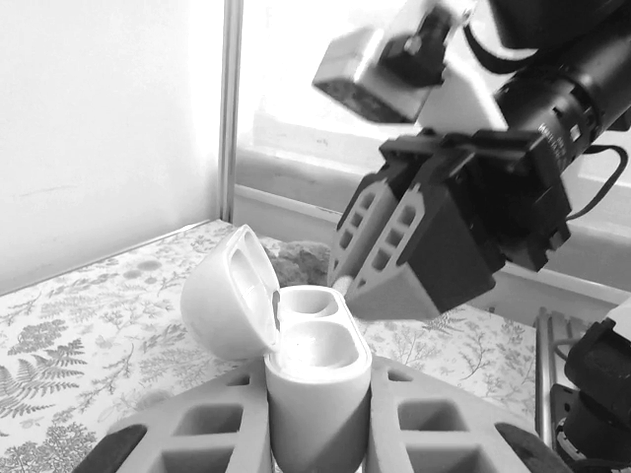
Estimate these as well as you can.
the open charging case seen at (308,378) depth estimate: 2.7 inches.
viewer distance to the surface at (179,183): 34.6 inches.
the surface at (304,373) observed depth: 2.7 inches.
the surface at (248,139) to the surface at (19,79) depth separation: 16.1 inches.
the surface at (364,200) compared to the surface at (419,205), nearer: The surface at (419,205).
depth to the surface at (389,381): 3.1 inches.
